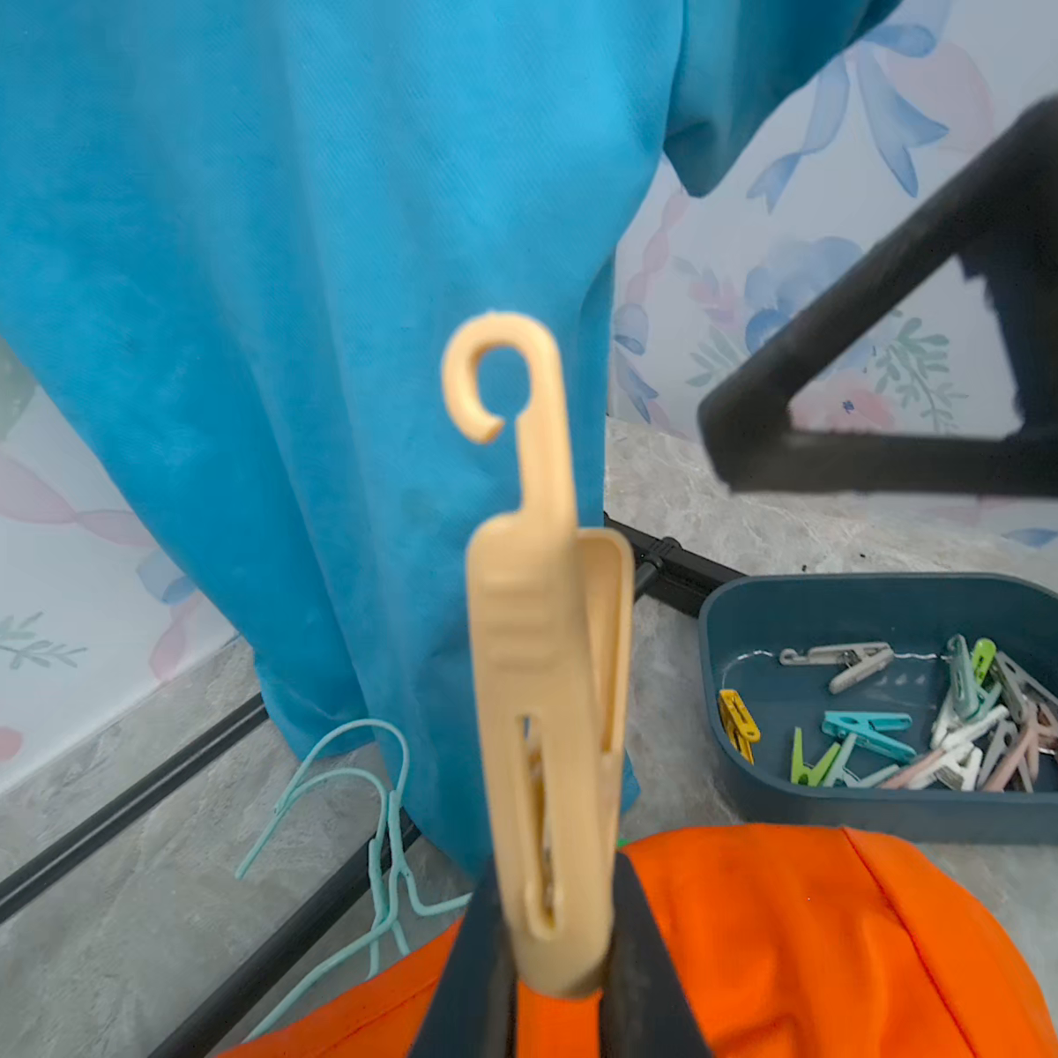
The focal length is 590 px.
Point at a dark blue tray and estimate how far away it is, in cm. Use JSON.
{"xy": [844, 607], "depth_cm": 43.7}
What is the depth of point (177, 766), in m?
0.40
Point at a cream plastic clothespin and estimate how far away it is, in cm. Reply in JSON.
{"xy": [549, 575], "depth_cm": 6.7}
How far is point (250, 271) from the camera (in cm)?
26.9
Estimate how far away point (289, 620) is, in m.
0.40
